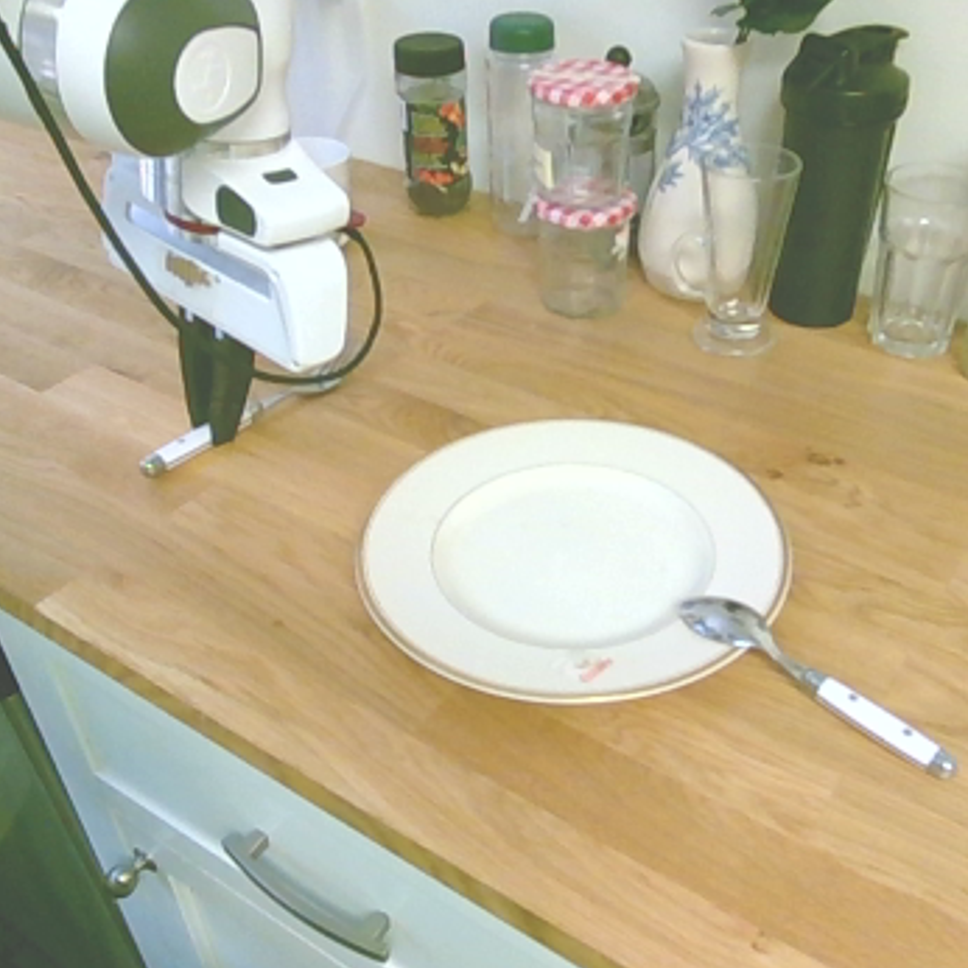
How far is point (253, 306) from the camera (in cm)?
65.9
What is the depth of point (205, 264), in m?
0.674
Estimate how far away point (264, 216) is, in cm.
60.6
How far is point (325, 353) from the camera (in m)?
0.662
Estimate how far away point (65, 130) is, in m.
0.534
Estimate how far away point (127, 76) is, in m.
0.502
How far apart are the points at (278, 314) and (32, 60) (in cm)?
18.4
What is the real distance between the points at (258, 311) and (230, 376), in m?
0.079
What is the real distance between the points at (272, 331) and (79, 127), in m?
0.162
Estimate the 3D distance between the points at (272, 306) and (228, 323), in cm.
4.9
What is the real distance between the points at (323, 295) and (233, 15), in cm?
15.9
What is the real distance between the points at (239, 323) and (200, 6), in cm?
20.0
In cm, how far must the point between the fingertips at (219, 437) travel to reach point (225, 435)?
1.5
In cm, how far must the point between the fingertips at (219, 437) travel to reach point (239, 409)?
3.1
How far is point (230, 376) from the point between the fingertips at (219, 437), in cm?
6.3
